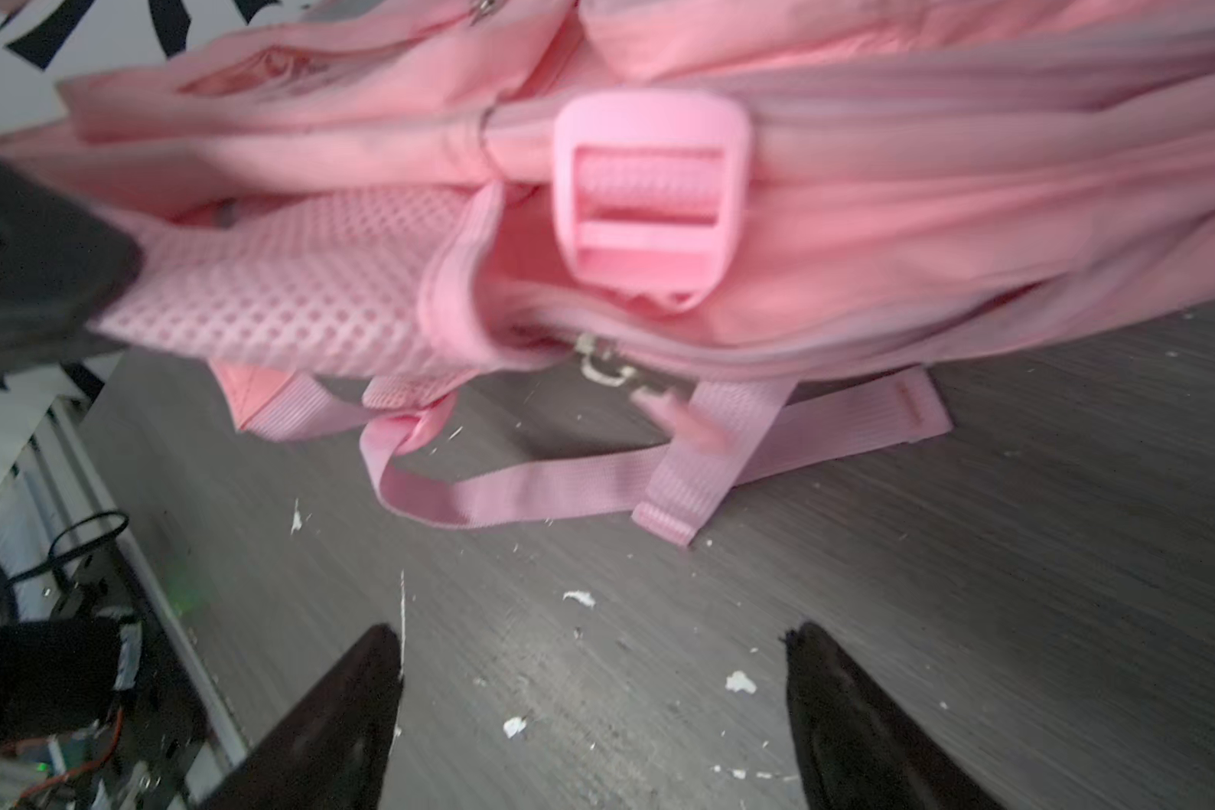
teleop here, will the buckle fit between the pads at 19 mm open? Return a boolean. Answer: false
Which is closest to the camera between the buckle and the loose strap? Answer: buckle
